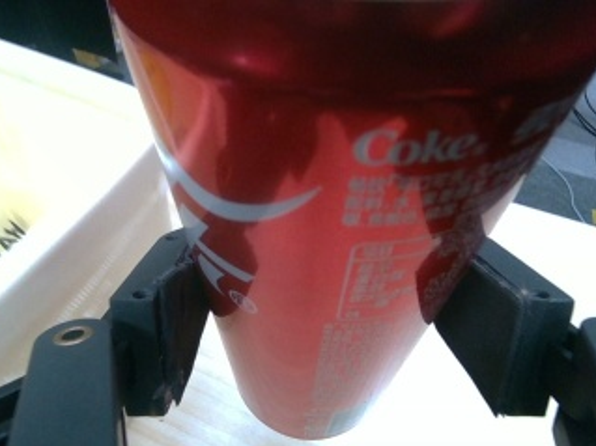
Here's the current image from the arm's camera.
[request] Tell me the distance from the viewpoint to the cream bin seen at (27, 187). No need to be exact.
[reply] 9 in
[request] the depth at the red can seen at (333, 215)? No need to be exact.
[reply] 2 in
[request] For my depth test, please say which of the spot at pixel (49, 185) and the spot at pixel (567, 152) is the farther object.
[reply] The spot at pixel (567, 152)
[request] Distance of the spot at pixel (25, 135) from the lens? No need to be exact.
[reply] 8 in
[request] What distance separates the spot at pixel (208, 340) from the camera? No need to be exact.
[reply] 10 in
